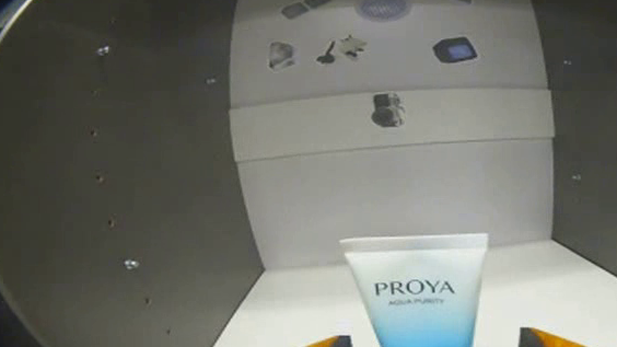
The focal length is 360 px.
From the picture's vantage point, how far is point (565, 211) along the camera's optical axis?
0.33 m

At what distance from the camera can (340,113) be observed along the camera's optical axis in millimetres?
411

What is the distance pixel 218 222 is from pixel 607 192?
1.251 ft

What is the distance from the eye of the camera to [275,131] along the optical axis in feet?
1.39

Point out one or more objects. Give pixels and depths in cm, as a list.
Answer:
- pale back panel (391,128): 40.2 cm

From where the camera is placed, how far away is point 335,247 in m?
0.42

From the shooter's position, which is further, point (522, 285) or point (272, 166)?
point (272, 166)

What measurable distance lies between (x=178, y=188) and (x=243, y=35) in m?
0.25

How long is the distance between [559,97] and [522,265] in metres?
0.22

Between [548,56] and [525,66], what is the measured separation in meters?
0.04

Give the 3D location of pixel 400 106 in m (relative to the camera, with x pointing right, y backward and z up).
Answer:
(0.102, -0.398, 0.090)

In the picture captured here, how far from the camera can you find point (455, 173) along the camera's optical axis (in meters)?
0.39

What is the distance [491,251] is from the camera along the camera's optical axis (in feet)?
1.18

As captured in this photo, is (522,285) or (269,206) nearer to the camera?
(522,285)

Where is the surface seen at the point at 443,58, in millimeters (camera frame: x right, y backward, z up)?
(149, -387, 162)

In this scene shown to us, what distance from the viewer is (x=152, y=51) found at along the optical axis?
0.845 ft

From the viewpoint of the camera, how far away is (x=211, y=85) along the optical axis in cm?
37.6

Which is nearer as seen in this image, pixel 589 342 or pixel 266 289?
pixel 589 342
